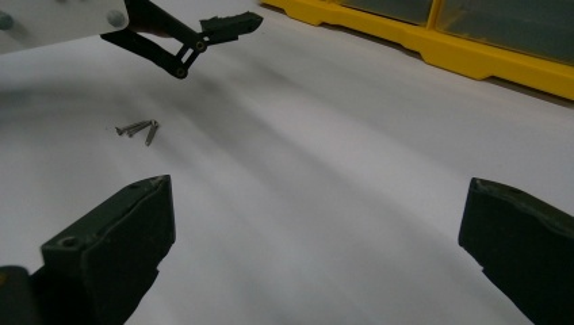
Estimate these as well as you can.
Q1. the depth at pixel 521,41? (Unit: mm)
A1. 226 mm.

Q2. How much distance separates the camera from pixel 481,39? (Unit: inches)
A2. 9.6 in.

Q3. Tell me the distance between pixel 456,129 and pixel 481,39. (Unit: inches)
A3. 3.7 in.

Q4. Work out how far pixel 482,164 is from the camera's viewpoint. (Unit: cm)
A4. 18.6 cm.

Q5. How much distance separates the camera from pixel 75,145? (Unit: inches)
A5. 9.2 in.

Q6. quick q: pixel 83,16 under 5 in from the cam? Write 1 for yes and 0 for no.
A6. 0

